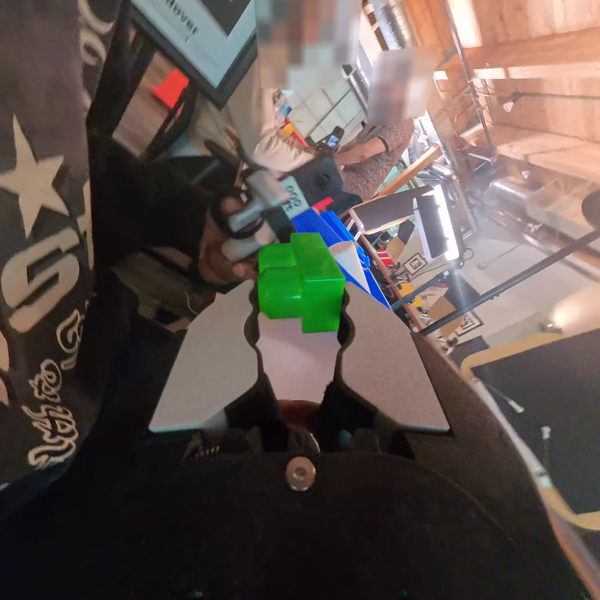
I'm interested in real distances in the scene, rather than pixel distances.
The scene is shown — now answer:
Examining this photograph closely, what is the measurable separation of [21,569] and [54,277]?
166 millimetres

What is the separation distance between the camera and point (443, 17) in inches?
144.93

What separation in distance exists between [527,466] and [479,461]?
62.4cm

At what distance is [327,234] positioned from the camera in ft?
2.151

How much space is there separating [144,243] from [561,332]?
622.9 cm

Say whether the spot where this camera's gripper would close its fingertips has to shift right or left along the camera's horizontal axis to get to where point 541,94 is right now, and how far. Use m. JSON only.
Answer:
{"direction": "right", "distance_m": 3.100}

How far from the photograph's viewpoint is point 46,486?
15.4 centimetres

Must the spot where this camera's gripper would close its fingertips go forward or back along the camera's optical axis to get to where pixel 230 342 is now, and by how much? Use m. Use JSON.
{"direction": "back", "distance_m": 0.058}

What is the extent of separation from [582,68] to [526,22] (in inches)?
46.52

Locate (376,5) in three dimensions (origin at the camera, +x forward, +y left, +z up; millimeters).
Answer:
(3337, -1017, 3900)

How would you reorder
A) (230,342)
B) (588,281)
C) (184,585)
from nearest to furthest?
(184,585) < (230,342) < (588,281)

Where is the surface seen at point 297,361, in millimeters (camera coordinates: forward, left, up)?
(367, 3, -89)

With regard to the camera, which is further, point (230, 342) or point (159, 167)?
point (159, 167)

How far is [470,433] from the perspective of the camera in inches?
2.41

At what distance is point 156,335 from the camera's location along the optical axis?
1.070 feet

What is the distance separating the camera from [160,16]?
1.208 ft

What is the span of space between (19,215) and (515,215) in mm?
5662

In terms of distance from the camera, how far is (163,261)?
1.235 ft

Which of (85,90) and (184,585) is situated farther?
(85,90)

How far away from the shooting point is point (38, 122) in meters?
0.139

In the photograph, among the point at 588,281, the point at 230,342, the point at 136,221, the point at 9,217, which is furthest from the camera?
the point at 588,281

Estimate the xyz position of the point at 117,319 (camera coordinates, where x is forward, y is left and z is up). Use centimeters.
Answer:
(25.6, 18.6, -2.0)

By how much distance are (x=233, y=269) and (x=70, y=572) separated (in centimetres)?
22.1

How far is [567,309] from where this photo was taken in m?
4.107

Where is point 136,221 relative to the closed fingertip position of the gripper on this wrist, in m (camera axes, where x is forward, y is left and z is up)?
(0.137, 0.183, 0.079)

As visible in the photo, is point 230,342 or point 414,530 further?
point 230,342

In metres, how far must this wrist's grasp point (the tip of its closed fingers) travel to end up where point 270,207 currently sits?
0.073
